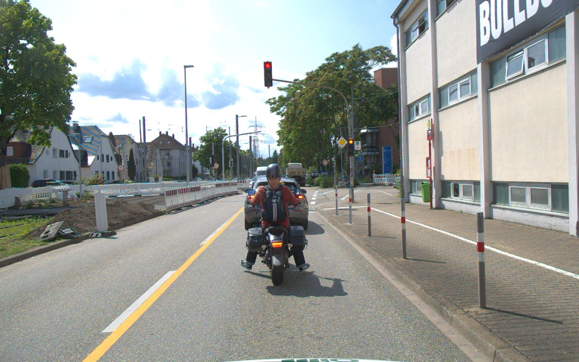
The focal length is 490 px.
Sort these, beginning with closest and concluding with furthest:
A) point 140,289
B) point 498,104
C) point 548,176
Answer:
point 140,289
point 548,176
point 498,104

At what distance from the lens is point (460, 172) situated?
16.2m

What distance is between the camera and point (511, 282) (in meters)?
6.07

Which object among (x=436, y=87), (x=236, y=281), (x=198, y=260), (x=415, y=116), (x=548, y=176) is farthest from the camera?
(x=415, y=116)

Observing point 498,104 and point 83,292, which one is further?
point 498,104

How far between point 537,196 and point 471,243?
3207mm

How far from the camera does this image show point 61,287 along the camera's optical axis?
699 cm

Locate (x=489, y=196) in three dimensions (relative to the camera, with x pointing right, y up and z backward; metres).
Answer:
(5.56, -0.50, -13.88)

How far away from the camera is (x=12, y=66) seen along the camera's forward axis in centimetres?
2877

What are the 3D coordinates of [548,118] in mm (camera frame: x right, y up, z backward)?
(5663, 1264, -10845)

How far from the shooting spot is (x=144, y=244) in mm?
11206

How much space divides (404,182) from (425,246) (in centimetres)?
1362

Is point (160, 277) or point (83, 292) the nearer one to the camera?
point (83, 292)

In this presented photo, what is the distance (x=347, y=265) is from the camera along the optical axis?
8.25m

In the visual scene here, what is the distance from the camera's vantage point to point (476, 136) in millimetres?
14743

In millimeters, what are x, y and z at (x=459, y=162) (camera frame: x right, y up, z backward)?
(5496, 498, -16170)

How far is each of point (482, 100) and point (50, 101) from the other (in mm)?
24055

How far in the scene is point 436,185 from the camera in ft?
59.6

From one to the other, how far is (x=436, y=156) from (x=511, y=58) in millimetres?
5973

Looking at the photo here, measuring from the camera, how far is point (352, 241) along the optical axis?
11.2 m

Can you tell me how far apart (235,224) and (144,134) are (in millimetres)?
48692

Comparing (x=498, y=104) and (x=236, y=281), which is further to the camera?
(x=498, y=104)

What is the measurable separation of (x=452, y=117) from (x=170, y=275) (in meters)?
12.4
